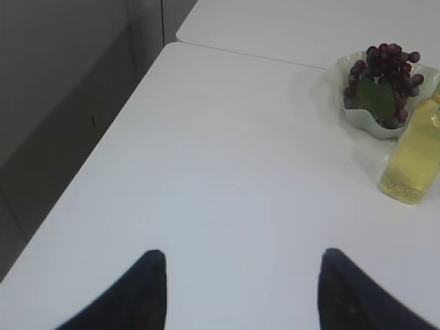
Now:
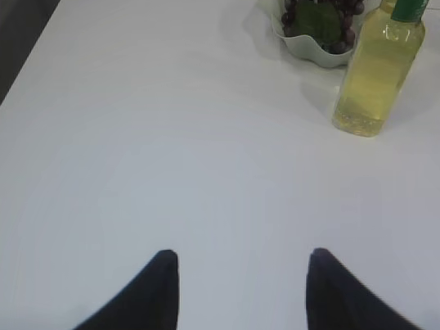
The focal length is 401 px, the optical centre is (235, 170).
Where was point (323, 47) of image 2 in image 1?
[377, 121]
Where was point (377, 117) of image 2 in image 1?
[419, 188]
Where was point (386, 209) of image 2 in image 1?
[418, 270]
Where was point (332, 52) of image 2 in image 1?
[385, 127]
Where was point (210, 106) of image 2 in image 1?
[273, 157]
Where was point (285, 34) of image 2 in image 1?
[345, 106]
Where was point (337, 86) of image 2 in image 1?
[386, 155]
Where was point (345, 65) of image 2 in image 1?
[396, 139]
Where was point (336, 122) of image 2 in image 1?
[381, 187]
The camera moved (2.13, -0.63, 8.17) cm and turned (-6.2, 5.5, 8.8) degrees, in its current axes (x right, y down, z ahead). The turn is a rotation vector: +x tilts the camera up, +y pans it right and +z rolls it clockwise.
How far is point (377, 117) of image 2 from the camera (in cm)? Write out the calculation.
Same point in image 1: (419, 188)
Lens distortion: small
Without the rotation = (419, 188) rotated by (6.2, -5.5, -8.8) degrees = (372, 120)
Parallax in x = 372 − 377 = -5 px, too small to triangulate
Estimated depth ≈ 46.6 cm
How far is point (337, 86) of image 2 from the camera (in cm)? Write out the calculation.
Same point in image 1: (386, 155)
Lens distortion: small
Without the rotation = (386, 155) rotated by (6.2, -5.5, -8.8) degrees = (338, 93)
Parallax in y = 93 − 86 = 7 px, too small to triangulate
Estimated depth ≈ 53.9 cm
